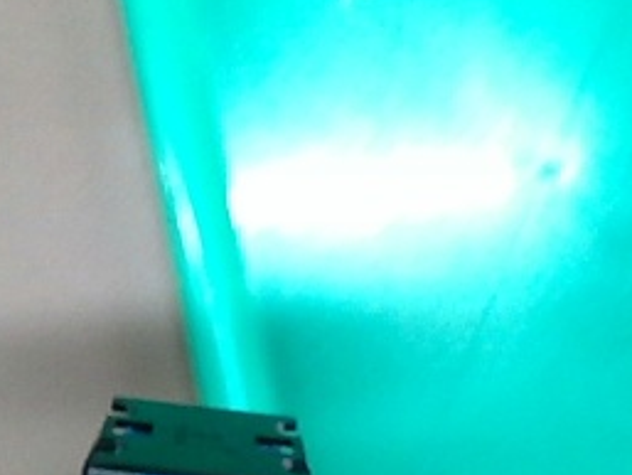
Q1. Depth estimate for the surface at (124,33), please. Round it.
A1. 32cm.

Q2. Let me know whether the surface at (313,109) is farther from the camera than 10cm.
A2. Yes.

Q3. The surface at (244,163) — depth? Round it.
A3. 32cm.

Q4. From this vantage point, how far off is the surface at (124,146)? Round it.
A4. 32cm.

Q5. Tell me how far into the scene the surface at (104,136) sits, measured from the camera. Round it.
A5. 32cm.

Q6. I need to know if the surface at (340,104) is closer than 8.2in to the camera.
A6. No.

